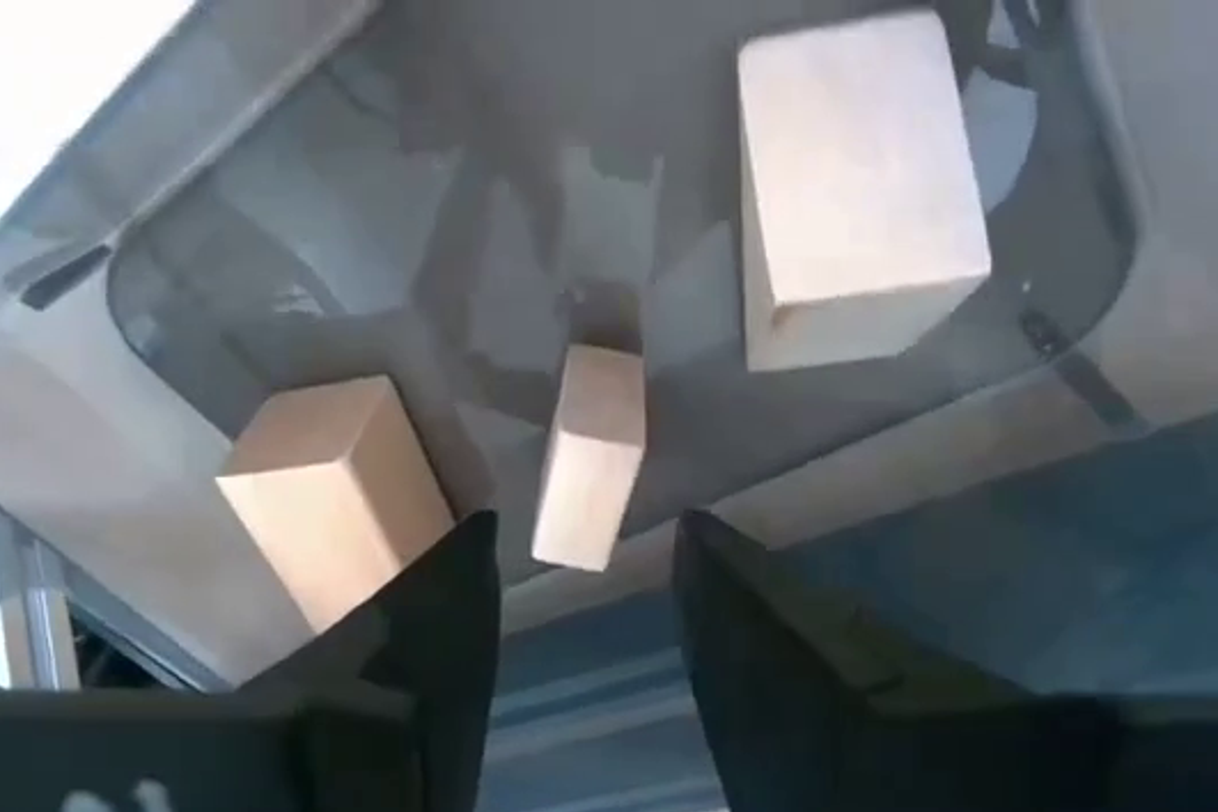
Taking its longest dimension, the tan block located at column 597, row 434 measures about 1.6 inches.
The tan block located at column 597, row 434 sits 4.6 inches from the camera.
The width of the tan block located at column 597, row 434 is 0.6 inches.
